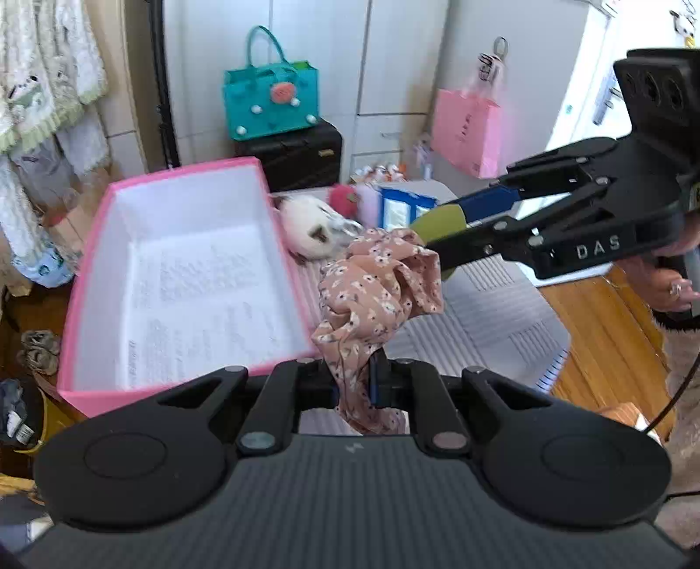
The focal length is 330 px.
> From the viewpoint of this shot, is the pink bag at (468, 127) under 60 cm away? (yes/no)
no
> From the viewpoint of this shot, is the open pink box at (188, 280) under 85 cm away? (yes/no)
yes
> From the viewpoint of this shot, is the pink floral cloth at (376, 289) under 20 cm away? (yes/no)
yes
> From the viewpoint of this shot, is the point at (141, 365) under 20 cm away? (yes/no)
no
